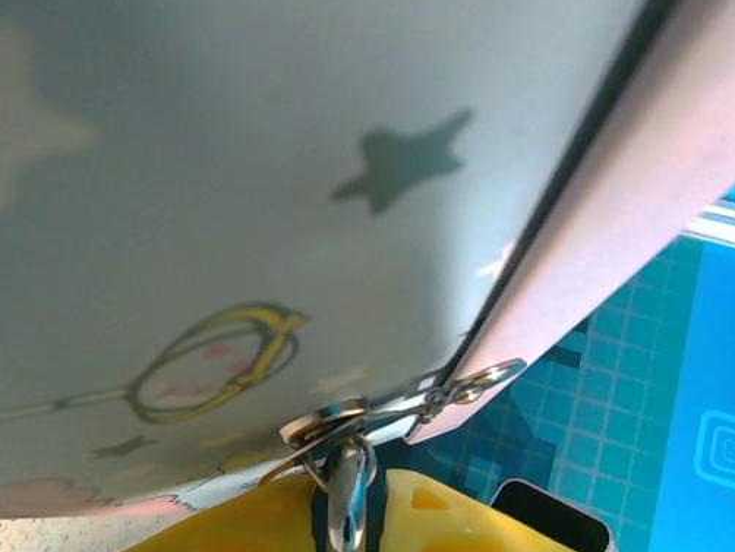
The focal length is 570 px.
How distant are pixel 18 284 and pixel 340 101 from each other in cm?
1.7

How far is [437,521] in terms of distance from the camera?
0.073 metres

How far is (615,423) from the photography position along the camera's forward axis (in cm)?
63.4

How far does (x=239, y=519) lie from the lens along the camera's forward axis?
0.237 ft

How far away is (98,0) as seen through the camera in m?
0.017

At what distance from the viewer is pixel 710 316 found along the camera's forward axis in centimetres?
66.9

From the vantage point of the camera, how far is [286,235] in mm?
30

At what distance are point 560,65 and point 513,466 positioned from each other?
0.652m

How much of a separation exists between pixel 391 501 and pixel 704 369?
0.687 metres

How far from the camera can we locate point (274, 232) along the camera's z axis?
0.096ft

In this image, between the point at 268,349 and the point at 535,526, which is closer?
the point at 268,349

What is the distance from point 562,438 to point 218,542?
0.626 metres

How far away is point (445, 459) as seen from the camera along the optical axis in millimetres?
627

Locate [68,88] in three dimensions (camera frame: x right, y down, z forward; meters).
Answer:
(-0.010, -0.006, 0.019)

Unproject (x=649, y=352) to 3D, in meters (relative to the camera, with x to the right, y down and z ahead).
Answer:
(0.320, 0.087, 0.658)

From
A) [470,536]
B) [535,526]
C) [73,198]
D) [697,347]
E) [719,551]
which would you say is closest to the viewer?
[73,198]

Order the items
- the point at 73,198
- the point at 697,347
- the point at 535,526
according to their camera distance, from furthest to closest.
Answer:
the point at 697,347 > the point at 535,526 > the point at 73,198

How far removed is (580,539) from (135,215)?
0.688 ft

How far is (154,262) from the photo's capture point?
0.028 meters

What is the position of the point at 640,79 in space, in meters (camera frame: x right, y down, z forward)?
(0.014, -0.010, 0.029)

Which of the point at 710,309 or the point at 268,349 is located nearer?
the point at 268,349

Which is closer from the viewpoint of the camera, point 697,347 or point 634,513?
point 634,513

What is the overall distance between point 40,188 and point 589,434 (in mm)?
685
